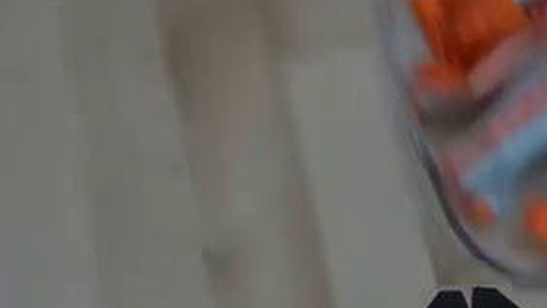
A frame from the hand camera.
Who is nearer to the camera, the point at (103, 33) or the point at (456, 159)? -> point at (456, 159)
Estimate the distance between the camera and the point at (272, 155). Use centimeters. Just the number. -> 28.2
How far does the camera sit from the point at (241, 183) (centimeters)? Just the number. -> 28.1
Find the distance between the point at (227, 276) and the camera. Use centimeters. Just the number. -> 26.9
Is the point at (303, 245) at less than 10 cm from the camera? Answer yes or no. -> No.
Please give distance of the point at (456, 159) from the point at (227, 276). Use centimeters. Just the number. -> 10.8
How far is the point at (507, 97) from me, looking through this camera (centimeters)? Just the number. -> 25.1
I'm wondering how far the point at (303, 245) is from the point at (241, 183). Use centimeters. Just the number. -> 3.9
